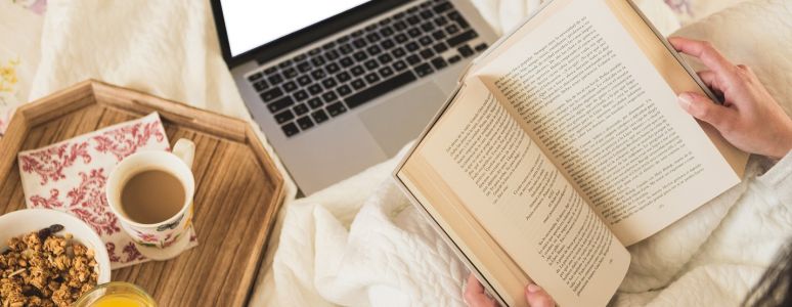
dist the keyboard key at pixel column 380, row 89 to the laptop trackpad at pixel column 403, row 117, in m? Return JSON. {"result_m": 0.04}
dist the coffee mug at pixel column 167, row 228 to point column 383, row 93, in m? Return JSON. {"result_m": 0.37}
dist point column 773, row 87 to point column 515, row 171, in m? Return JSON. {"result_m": 0.31}
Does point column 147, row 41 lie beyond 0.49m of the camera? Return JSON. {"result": true}
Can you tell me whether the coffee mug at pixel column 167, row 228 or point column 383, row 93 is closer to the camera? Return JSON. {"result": "coffee mug at pixel column 167, row 228"}
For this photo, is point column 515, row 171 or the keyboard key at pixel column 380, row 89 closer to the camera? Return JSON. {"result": "point column 515, row 171"}
